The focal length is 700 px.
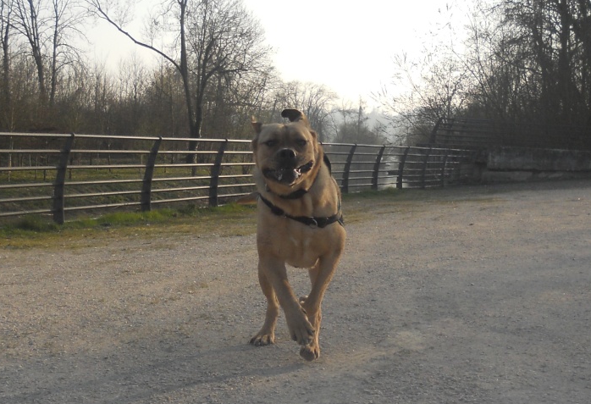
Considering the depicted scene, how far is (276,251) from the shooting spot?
4.55 metres

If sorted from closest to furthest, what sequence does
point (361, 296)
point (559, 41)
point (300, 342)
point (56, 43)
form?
1. point (300, 342)
2. point (361, 296)
3. point (559, 41)
4. point (56, 43)

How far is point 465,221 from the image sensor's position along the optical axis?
42.0ft

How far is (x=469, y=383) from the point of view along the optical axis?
4.01 m

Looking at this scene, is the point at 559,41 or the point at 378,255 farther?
the point at 559,41

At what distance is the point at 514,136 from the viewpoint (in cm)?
2855

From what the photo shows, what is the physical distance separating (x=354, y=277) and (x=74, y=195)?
696cm

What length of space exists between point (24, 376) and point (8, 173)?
39.8 feet

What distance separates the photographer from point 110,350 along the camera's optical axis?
474cm

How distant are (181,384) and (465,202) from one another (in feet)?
48.2

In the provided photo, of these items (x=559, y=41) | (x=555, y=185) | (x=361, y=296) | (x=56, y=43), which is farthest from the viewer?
(x=56, y=43)

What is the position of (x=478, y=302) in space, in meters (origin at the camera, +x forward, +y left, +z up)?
(6.05, -1.59, -0.87)

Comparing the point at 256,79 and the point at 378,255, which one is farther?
the point at 256,79

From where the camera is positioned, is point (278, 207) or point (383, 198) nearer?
point (278, 207)

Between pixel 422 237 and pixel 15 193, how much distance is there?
8.36 m

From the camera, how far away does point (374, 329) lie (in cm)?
524

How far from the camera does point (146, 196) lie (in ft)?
46.4

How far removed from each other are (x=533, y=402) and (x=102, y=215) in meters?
10.6

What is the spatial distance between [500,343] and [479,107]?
27.9 metres

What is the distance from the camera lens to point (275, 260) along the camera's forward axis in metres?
4.57

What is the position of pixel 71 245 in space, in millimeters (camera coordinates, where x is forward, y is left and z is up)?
(10166, 3235, -624)

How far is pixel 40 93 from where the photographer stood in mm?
24164

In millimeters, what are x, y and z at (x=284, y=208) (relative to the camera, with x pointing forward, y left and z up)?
(4529, 74, -44)
